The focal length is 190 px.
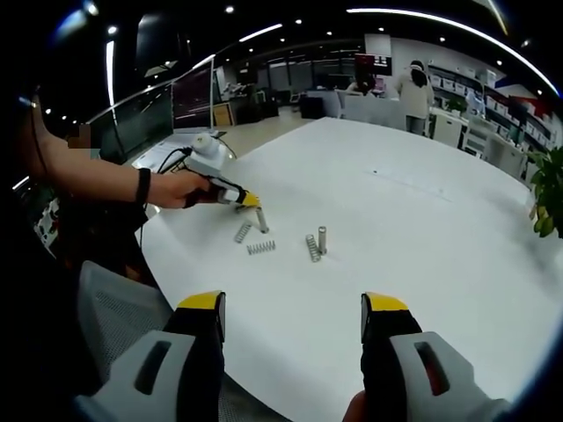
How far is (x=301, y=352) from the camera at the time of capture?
0.194m

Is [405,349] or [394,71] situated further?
[394,71]

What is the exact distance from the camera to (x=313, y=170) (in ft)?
1.776

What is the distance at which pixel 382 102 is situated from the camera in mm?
973

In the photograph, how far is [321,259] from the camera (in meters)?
0.306

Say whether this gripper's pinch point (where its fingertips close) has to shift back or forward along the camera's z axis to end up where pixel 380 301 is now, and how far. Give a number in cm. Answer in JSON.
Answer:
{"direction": "back", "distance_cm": 3.8}

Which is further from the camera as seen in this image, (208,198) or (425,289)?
(208,198)

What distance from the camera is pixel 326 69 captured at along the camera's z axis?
3917 millimetres

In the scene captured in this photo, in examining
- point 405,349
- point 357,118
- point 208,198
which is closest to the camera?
point 405,349

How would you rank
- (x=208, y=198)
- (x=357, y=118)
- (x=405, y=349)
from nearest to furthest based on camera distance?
1. (x=405, y=349)
2. (x=208, y=198)
3. (x=357, y=118)

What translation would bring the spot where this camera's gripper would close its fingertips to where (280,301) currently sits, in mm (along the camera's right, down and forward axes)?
(-16, 68, 131)

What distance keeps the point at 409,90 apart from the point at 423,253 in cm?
242.3

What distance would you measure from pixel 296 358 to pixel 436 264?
28.5cm

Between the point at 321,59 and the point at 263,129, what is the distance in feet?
9.340

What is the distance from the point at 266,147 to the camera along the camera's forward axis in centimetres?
74.5

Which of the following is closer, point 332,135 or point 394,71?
point 332,135

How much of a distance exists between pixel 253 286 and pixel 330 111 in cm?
473.8

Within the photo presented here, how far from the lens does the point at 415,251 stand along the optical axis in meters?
0.282

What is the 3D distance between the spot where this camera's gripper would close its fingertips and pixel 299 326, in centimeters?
13.5

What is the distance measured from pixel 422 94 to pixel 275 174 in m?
2.397

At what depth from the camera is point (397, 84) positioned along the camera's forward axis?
1662 millimetres

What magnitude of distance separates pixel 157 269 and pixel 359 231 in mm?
429

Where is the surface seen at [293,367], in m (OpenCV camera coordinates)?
(0.006, 0.196, 0.179)

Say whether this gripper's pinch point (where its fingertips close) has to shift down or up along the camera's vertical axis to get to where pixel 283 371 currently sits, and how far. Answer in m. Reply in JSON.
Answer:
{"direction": "down", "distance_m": 0.139}

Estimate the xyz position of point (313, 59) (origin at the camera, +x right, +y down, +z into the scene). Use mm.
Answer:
(700, -4340, 3810)

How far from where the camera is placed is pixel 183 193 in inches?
11.66

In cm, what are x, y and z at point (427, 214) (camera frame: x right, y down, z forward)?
(32.4, -0.2, 34.8)
